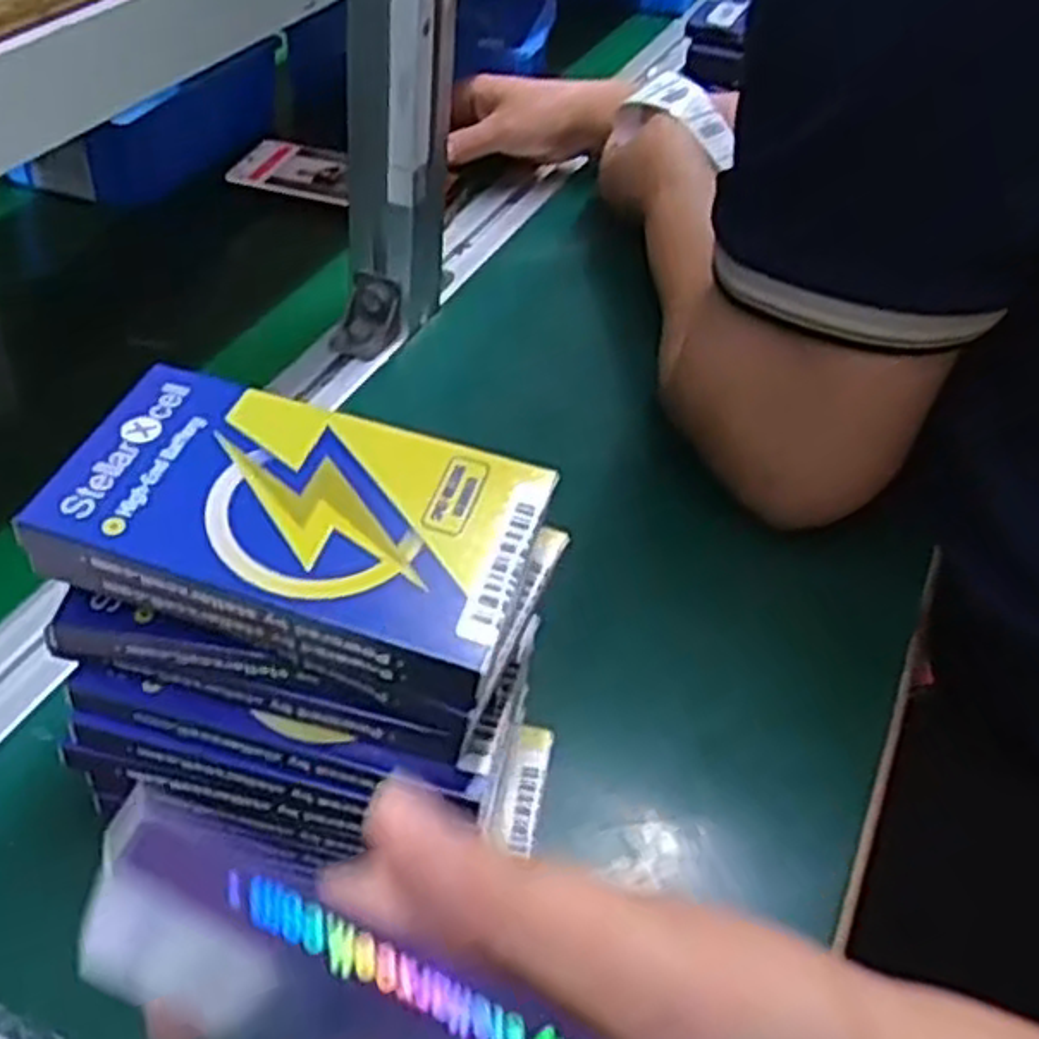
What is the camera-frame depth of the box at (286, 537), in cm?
31.2
